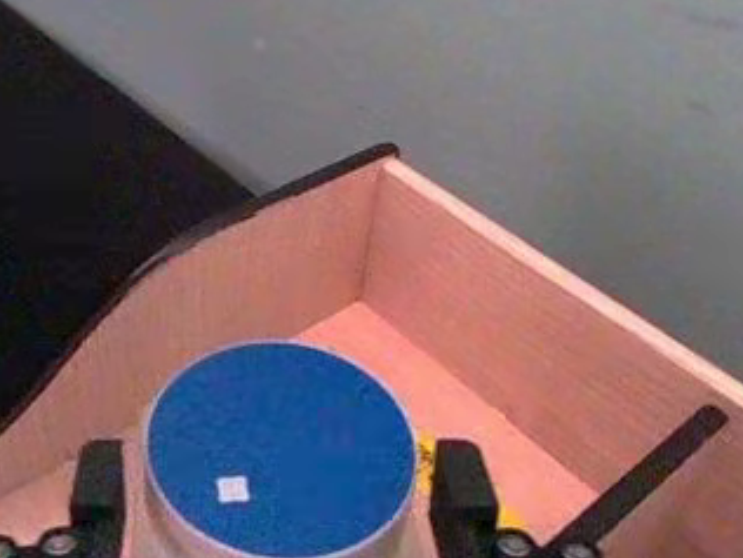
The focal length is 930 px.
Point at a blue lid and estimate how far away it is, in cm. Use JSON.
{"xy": [280, 450], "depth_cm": 14.8}
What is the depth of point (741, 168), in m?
0.278
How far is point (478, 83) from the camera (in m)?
0.347
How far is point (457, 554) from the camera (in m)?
0.142
